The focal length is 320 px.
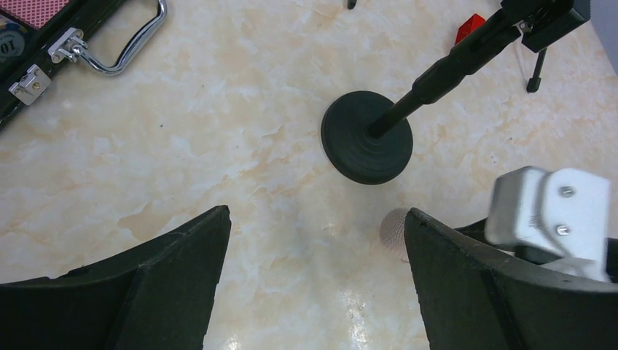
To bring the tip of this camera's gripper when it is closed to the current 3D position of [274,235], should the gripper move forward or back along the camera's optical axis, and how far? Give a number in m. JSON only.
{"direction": "forward", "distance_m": 0.156}

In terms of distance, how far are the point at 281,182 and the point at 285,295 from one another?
0.356 ft

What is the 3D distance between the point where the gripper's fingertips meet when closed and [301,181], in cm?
17.8

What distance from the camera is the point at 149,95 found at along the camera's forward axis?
0.992 feet

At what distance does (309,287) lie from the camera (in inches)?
11.89

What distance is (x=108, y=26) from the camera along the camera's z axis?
0.30 metres

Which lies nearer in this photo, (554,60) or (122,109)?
(122,109)

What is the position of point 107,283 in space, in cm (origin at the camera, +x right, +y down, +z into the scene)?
(-4.2, 2.2, 6.3)

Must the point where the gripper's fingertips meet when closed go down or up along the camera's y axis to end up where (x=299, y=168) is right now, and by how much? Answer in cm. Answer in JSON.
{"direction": "up", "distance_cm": 2.7}

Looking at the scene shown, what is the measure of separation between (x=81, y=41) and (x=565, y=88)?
0.65 meters

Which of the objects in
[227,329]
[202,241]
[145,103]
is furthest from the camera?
[145,103]

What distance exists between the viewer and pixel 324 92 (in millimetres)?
364

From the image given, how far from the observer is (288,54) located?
1.188 ft

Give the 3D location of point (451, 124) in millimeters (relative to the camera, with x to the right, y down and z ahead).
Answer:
(180, -66, 410)

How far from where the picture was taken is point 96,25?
28.8 centimetres

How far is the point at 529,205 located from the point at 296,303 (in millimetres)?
215

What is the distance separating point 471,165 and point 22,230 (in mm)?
463

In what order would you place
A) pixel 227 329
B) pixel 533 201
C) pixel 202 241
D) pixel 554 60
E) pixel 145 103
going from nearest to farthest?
pixel 202 241, pixel 533 201, pixel 227 329, pixel 145 103, pixel 554 60

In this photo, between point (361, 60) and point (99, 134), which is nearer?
point (99, 134)

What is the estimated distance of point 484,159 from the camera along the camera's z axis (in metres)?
0.41

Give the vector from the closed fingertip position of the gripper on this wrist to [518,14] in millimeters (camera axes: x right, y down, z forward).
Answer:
(108, -104, 15)

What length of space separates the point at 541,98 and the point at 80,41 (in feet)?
1.94

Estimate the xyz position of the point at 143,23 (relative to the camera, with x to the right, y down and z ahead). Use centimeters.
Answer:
(-17.3, -15.4, 31.7)

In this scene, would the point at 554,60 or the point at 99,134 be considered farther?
the point at 554,60

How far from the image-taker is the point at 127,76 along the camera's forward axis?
0.30m

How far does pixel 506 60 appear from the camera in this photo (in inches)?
18.81

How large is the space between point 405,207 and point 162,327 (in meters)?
0.31
